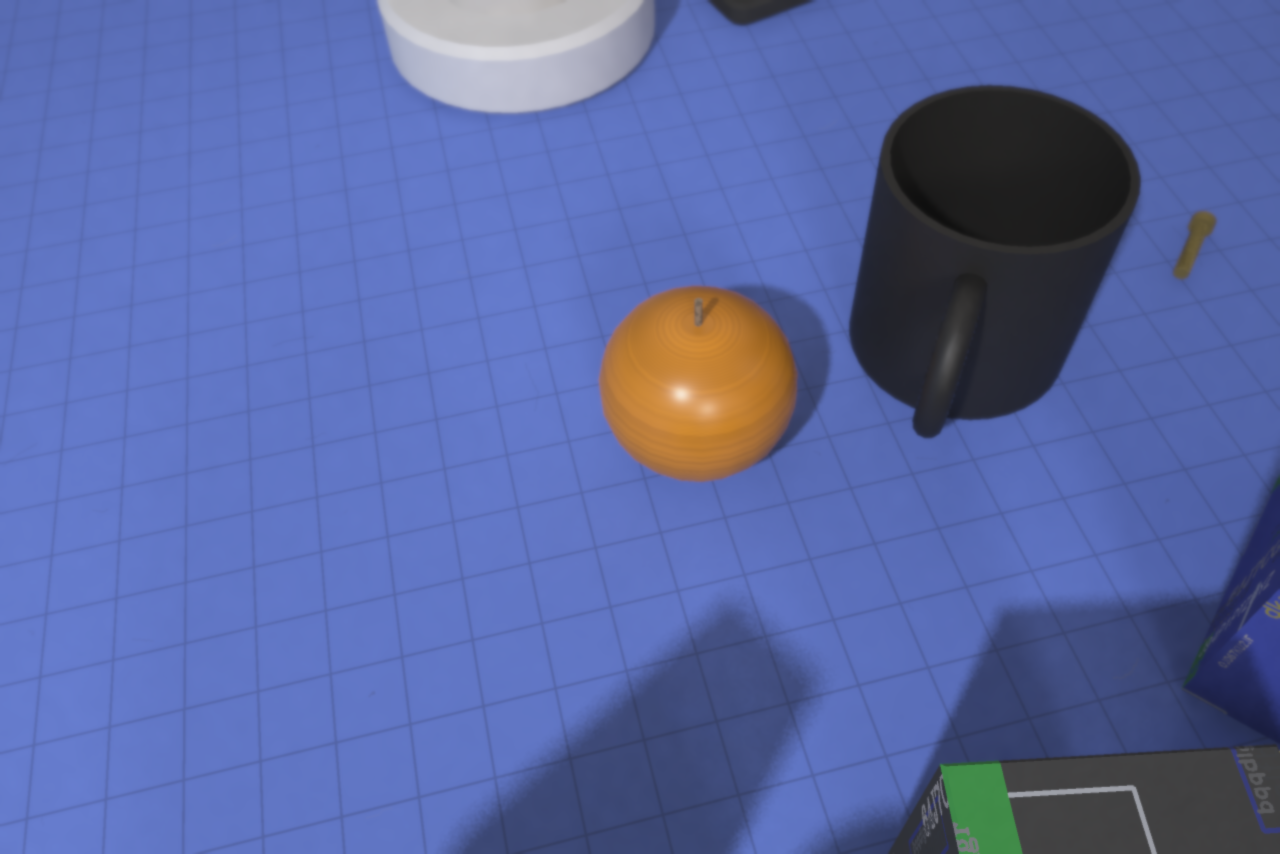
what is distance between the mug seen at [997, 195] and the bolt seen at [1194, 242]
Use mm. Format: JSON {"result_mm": 89}
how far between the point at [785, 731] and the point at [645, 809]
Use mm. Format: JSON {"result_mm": 47}
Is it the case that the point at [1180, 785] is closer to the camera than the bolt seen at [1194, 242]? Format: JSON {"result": true}
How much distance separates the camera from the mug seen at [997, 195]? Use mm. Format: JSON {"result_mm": 387}
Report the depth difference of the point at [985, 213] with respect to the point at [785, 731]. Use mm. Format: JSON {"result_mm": 82}
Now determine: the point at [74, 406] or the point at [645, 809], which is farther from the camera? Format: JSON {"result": "point at [74, 406]"}
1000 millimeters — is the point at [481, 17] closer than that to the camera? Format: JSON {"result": true}
